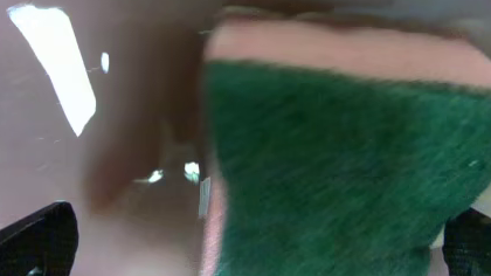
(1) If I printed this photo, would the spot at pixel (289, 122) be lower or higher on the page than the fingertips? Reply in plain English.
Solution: The spot at pixel (289, 122) is higher in the photo.
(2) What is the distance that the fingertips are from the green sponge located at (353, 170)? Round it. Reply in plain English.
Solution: The gap from the gripper tips to the green sponge located at (353, 170) is around 4cm.
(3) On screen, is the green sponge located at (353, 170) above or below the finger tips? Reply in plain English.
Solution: The green sponge located at (353, 170) appears above the finger tips in the photo.
